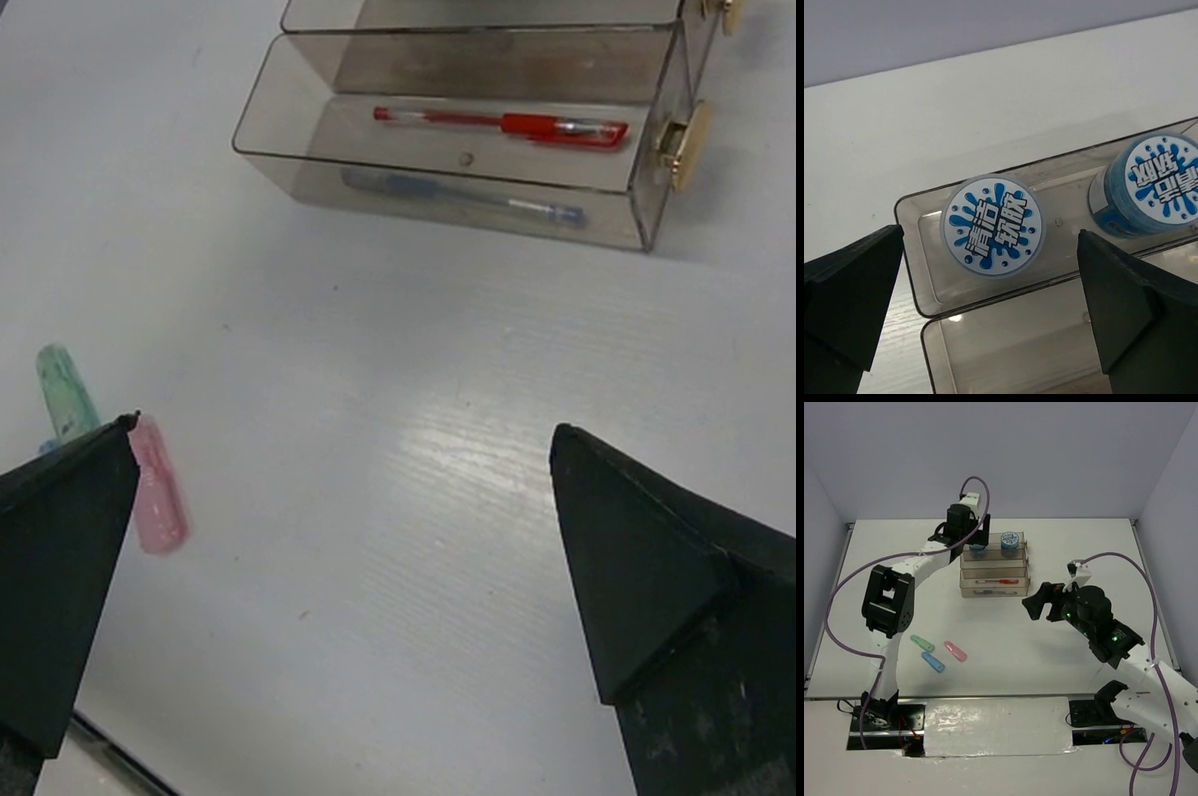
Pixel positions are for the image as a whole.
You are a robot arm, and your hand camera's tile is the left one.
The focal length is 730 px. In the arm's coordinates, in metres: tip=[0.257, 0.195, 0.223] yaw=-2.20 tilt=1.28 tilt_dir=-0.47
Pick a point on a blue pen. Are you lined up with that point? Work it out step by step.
Blue pen: at (464, 196)
Where the gripper would land if lowered vertically: (579, 545)
Error right in the image ~ -0.029 m
Error up in the image ~ 0.162 m
Image right, in the arm's axes = (cos(yaw), sin(yaw)) = (cos(-2.20), sin(-2.20)) = (-0.589, -0.808)
Image up, in the arm's axes = (-sin(yaw), cos(yaw)) = (0.808, -0.589)
Move = error right * image right + error up * image up = -0.029 * (-0.589, -0.808) + 0.162 * (0.808, -0.589) = (0.148, -0.072) m
Goal = tip + move = (0.257, 0.195) + (0.148, -0.072) = (0.405, 0.123) m
Distance to move = sqrt(0.148**2 + (-0.072)**2) = 0.165 m
Lined up (within 0.02 m)? 0.165 >= 0.02, so no
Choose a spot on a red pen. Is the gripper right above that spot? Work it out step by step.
Red pen: at (501, 123)
Where the gripper would land if lowered vertically: (579, 545)
Error right in the image ~ -0.015 m
Error up in the image ~ 0.223 m
Image right, in the arm's axes = (cos(yaw), sin(yaw)) = (cos(-2.20), sin(-2.20)) = (-0.589, -0.808)
Image up, in the arm's axes = (-sin(yaw), cos(yaw)) = (0.808, -0.589)
Move = error right * image right + error up * image up = -0.015 * (-0.589, -0.808) + 0.223 * (0.808, -0.589) = (0.189, -0.119) m
Goal = tip + move = (0.257, 0.195) + (0.189, -0.119) = (0.446, 0.076) m
Distance to move = sqrt(0.189**2 + (-0.119)**2) = 0.223 m
Lined up (within 0.02 m)? 0.223 >= 0.02, so no
